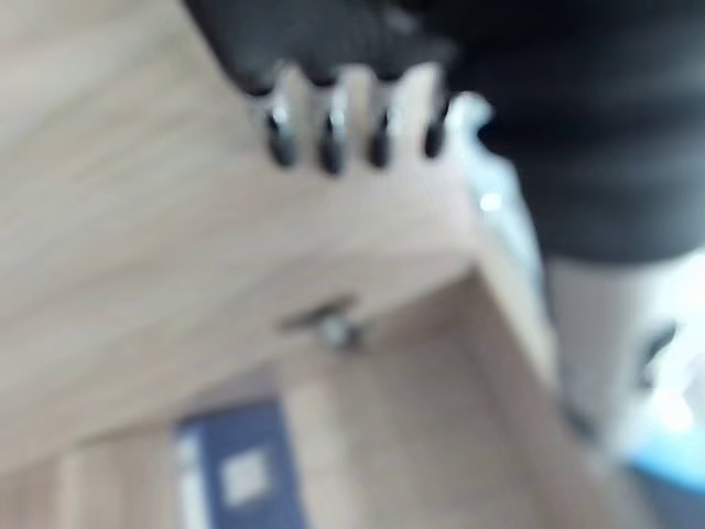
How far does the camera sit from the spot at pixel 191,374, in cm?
16.3 cm
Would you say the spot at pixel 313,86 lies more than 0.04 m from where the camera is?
yes
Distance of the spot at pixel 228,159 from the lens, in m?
0.096 m
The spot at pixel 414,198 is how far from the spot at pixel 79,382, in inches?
6.2 in
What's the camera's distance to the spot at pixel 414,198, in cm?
12.4 cm
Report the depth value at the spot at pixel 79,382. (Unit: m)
0.146 m
